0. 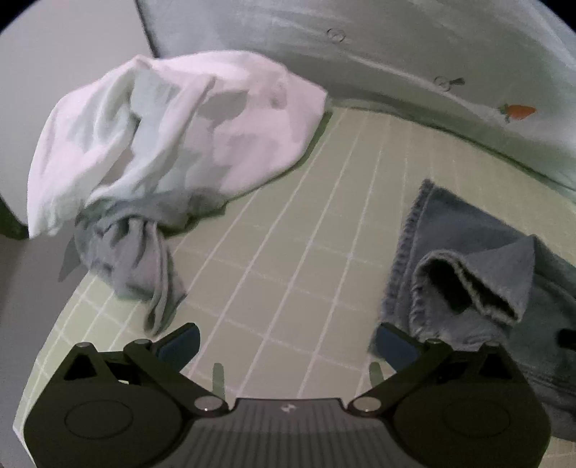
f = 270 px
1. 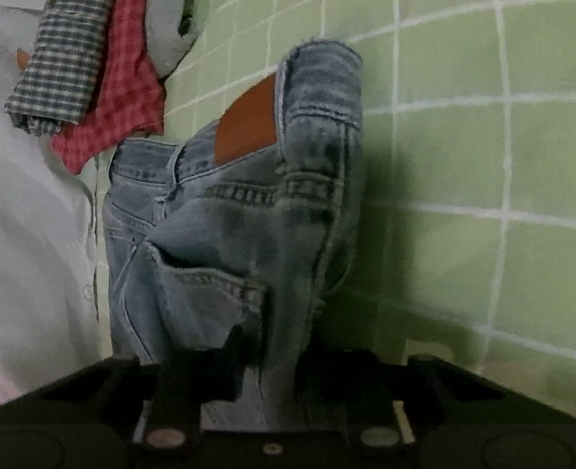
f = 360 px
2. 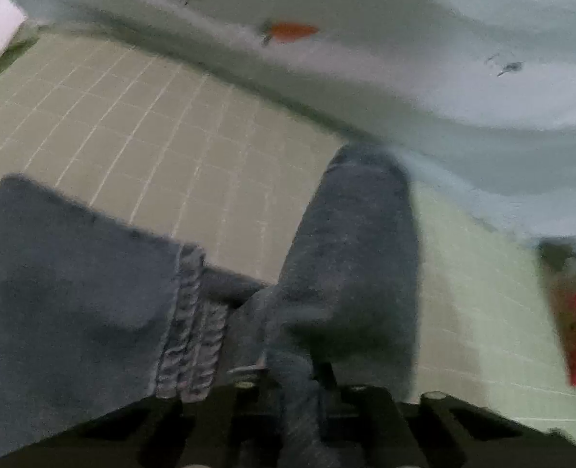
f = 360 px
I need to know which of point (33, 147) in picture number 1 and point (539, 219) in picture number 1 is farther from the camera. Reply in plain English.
Point (33, 147) in picture number 1, by depth.
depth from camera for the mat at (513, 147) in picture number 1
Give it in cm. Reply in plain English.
Approximately 9 cm.
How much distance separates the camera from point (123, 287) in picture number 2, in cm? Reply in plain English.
Roughly 21 cm from the viewpoint.
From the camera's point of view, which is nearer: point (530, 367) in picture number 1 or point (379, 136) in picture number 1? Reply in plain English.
It's point (530, 367) in picture number 1.
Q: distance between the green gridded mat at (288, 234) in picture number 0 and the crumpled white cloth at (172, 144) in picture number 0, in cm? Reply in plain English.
Around 14 cm.
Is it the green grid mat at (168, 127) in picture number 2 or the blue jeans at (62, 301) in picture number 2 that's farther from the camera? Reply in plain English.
The green grid mat, by depth.
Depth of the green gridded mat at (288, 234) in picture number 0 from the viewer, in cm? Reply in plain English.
The green gridded mat at (288, 234) in picture number 0 sits about 24 cm away.
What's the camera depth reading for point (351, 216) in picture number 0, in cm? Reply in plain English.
Roughly 26 cm.
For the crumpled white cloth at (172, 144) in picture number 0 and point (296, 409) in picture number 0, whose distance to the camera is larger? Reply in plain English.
I'd go with the crumpled white cloth at (172, 144) in picture number 0.
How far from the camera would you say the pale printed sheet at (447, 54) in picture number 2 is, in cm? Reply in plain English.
Maybe 38 cm.
